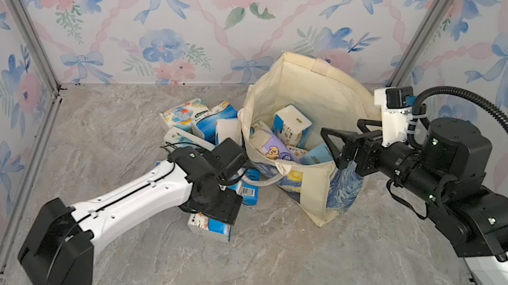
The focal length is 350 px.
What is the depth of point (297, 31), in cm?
111.2
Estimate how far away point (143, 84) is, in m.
1.241
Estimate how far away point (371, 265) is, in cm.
86.1
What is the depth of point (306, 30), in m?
1.111
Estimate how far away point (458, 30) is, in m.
0.960
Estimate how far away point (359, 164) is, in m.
0.569
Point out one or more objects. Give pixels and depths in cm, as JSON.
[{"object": "blue white tissue pack", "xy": [288, 123], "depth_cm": 97.7}, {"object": "purple tissue pack", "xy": [277, 149], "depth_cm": 82.2}]
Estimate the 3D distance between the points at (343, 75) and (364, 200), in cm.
35.8
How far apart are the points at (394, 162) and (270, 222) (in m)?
0.453
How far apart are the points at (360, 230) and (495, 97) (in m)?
0.450
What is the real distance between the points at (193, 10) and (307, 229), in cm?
69.2
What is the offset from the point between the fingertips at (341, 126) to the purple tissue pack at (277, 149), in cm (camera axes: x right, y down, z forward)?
-8.3, 5.5, 16.8
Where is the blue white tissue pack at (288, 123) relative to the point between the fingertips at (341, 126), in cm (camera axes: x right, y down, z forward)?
-2.0, -0.5, 32.4
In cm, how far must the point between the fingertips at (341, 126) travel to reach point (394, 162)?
13.2
